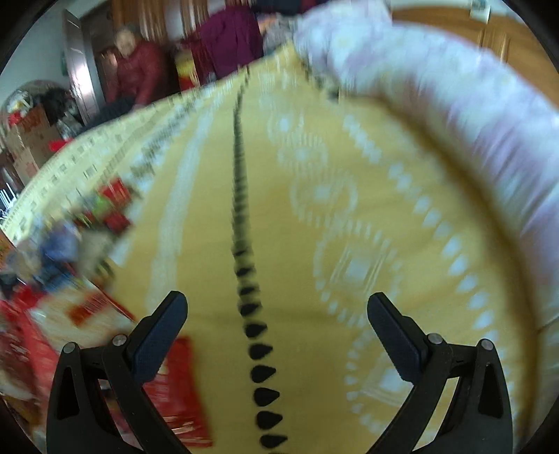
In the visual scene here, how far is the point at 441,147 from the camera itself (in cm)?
21.3

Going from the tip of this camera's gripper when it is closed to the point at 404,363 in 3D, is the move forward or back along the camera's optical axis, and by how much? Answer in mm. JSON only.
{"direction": "back", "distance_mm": 68}

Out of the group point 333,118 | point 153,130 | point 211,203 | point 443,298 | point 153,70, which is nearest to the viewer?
point 443,298

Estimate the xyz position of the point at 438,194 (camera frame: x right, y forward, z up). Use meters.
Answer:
(0.175, 0.184, 0.042)

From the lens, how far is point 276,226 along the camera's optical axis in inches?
8.54

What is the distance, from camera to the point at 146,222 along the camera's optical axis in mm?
252

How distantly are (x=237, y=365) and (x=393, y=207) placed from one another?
0.20m

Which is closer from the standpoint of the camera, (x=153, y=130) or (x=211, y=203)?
(x=211, y=203)

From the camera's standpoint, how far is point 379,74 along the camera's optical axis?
0.955 feet

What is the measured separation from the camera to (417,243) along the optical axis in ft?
0.54

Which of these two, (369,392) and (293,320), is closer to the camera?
(369,392)

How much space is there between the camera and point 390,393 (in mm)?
105

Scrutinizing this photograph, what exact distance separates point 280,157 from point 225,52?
1.24 meters

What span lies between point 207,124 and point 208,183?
27.0 centimetres

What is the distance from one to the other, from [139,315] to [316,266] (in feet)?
0.58

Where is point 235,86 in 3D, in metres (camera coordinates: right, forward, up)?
(-0.192, 0.775, 0.650)

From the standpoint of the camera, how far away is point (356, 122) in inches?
11.88

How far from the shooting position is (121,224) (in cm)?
25.5

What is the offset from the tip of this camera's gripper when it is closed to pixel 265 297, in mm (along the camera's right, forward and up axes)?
(-12, 41, -17)

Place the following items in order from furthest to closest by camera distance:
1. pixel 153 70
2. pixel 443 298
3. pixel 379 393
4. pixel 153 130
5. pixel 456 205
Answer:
pixel 153 70
pixel 153 130
pixel 456 205
pixel 443 298
pixel 379 393

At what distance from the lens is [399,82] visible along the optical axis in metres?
0.23

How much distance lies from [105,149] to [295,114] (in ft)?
2.02

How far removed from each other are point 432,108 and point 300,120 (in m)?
0.24

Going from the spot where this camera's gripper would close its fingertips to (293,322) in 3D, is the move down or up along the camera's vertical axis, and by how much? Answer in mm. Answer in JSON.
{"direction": "down", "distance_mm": 32}

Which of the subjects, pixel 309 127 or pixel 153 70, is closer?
pixel 309 127

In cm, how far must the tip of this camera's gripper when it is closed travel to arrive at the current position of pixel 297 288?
4.5

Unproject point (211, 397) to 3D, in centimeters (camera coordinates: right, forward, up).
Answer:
(-5.0, 11.9, -12.2)
